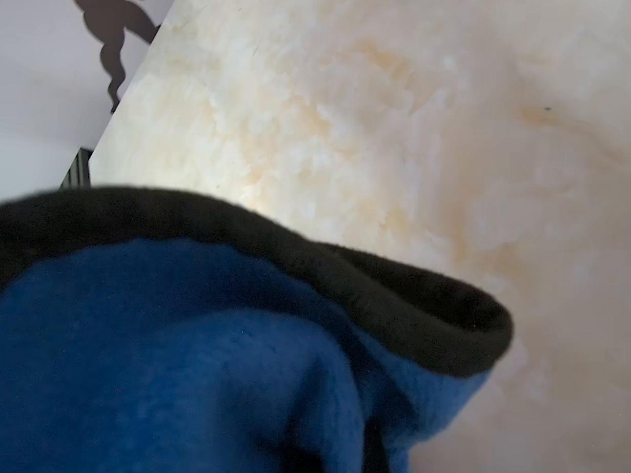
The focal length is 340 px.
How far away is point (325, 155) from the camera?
0.226 m

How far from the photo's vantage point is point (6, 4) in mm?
443

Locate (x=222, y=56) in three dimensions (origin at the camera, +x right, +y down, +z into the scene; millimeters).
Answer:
(-92, -168, 358)

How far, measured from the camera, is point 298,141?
0.806ft

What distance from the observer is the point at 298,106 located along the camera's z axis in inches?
10.20

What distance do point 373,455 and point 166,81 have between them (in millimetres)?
475

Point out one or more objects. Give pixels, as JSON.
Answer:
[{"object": "blue cloth", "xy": [171, 408]}]

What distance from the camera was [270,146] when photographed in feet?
0.865

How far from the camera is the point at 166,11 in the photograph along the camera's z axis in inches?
20.08

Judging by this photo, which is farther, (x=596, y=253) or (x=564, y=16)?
(x=564, y=16)

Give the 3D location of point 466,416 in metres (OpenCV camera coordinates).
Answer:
(0.064, 0.071, 0.139)

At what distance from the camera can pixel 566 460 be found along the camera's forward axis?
116mm

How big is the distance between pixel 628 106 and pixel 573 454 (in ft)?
0.430

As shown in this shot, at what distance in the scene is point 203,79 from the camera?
1.221ft

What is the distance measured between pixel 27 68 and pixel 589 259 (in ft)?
2.124

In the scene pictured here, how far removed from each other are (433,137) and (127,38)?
50.8cm

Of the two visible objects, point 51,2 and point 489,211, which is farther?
point 51,2

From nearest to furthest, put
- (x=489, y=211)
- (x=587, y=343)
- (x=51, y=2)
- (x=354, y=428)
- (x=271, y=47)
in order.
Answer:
(x=354, y=428), (x=587, y=343), (x=489, y=211), (x=271, y=47), (x=51, y=2)
